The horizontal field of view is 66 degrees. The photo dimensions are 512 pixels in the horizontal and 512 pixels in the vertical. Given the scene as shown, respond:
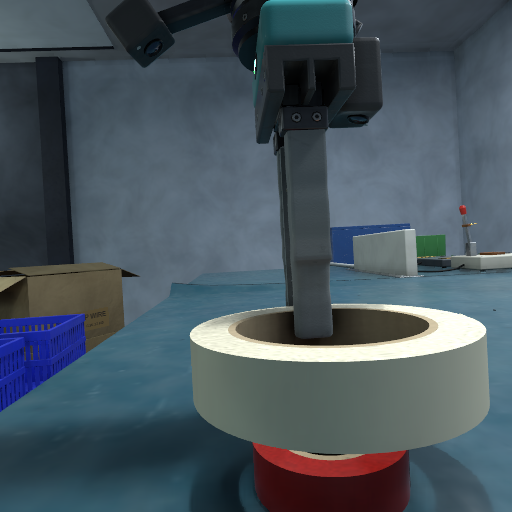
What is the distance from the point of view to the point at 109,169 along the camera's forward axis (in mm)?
4659

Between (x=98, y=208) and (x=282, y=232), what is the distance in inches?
190.69

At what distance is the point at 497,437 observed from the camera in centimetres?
19.0

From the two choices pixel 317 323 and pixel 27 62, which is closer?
pixel 317 323

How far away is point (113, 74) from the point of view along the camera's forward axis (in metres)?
4.653

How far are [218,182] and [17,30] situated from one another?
2.499 meters

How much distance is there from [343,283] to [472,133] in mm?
4561

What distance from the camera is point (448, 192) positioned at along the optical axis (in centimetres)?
490.0

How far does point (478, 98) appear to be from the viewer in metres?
4.472

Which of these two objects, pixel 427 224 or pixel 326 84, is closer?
pixel 326 84

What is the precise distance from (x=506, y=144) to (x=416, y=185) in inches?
41.10

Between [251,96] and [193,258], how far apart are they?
6.779ft

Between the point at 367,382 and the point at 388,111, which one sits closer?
the point at 367,382

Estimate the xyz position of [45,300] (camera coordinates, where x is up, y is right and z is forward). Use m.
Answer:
(-0.237, -1.119, 2.101)

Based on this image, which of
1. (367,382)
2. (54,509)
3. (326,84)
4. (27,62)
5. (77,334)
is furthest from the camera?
(27,62)

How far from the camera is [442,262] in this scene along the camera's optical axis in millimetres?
1391

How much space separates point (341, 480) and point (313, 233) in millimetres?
100

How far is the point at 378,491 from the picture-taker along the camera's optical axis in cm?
13.4

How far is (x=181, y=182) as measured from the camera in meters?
4.709

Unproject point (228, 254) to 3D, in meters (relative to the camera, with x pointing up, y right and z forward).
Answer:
(0.018, -0.330, 4.748)

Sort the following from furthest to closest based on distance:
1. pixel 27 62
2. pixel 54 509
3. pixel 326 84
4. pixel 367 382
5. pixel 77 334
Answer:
pixel 27 62 → pixel 77 334 → pixel 326 84 → pixel 54 509 → pixel 367 382

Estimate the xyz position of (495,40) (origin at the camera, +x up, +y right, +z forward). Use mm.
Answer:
(2258, 2510, 4142)

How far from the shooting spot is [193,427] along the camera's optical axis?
0.220m
